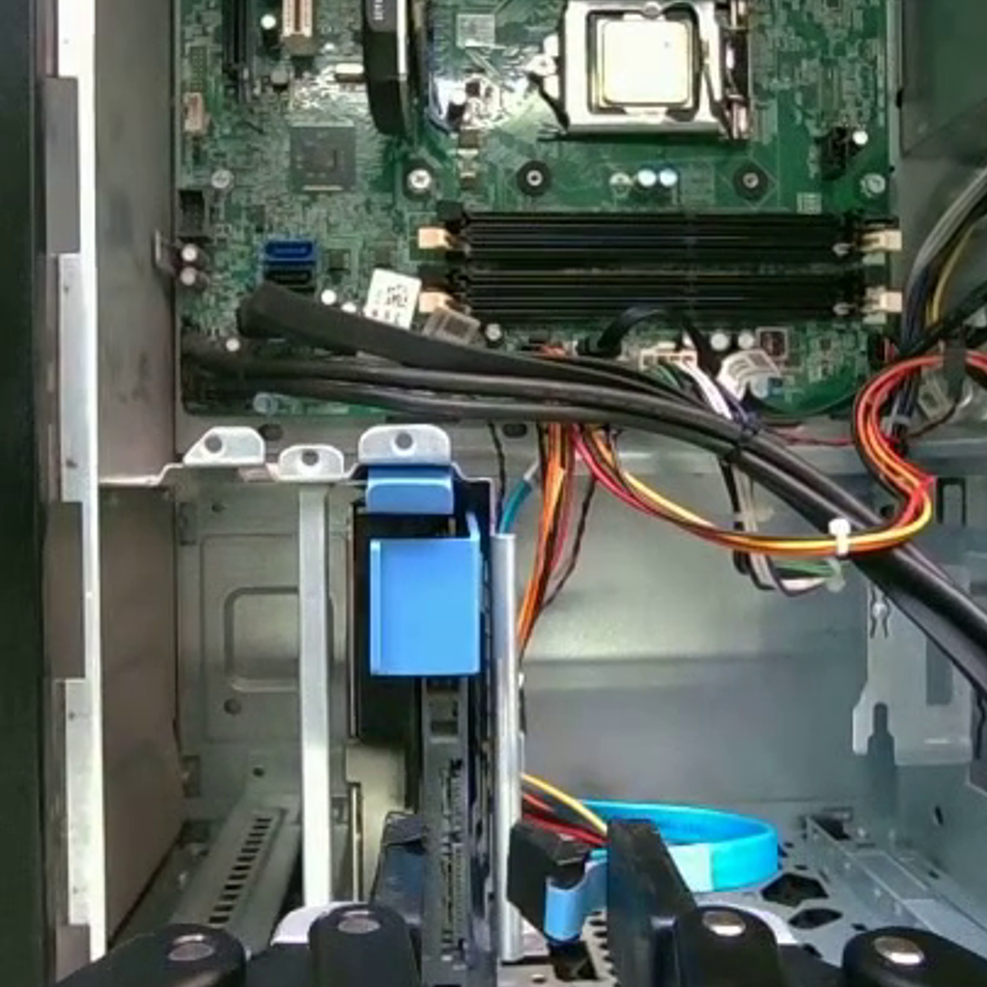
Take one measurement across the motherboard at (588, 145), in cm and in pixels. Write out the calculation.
Real size ≈ 24.3 cm
Edge pixels: (179, 145), (888, 145)
Apparent size = 888 − 179 = 709 px
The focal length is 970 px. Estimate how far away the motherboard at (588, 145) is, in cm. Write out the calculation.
Depth = focal length × real size ÷ apparent size = 970 × 24.3 ÷ 709 = 33.2 cm
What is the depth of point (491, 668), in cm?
19.7
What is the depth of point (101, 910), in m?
0.17
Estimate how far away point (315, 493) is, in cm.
18.7
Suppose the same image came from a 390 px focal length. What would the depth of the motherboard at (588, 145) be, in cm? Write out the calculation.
Depth = focal length × real size ÷ apparent size = 390 × 24.3 ÷ 709 = 13.4 cm
